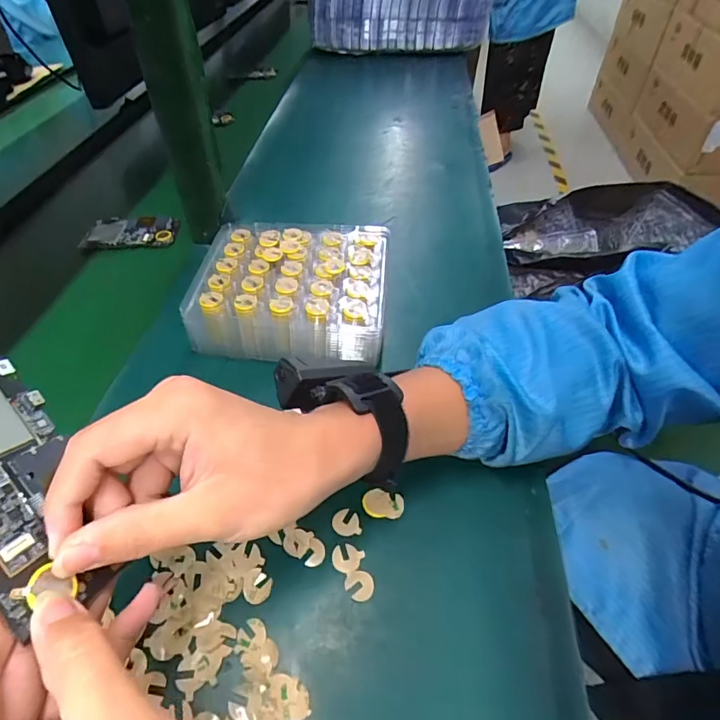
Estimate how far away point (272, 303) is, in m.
0.40
